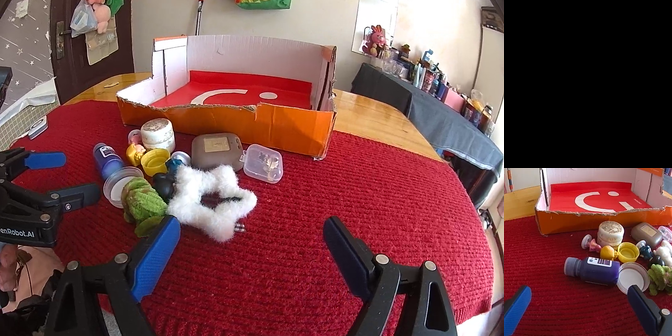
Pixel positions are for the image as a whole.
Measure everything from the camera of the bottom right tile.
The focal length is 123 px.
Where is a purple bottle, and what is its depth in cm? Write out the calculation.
Position in the image: (594, 271)
Endpoints: (564, 265), (618, 274)
Size in pixels = √((618 - 564)² + (274 - 265)²) = 55 px
Actual size ≈ 5.7 cm
Distance from the camera = focal length × actual size / size in pixels = 123 × 5.7 / 55 = 12.7 cm
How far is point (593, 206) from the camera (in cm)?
25.8
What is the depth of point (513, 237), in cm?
19.5
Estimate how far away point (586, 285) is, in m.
0.134
